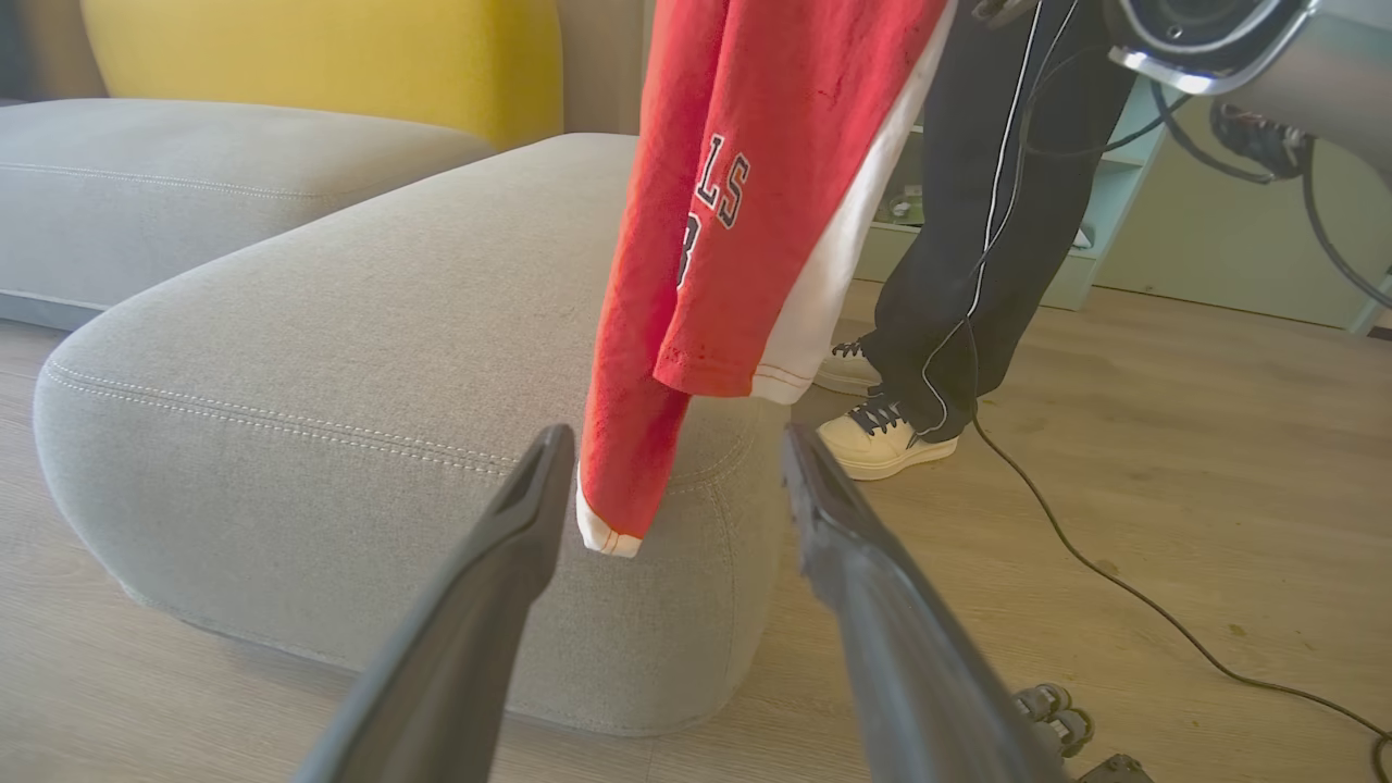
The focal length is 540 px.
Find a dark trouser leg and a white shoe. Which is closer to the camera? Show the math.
Dark trouser leg: at (940, 291), depth ≈ 81.0 cm
White shoe: at (872, 442), depth ≈ 90.7 cm
Depths: 81.0 < 90.7
Closer to the camera: dark trouser leg
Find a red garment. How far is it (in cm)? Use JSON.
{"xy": [785, 88], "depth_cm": 20.1}
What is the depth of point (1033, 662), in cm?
62.4
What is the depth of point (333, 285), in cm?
43.5
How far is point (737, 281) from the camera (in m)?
0.231
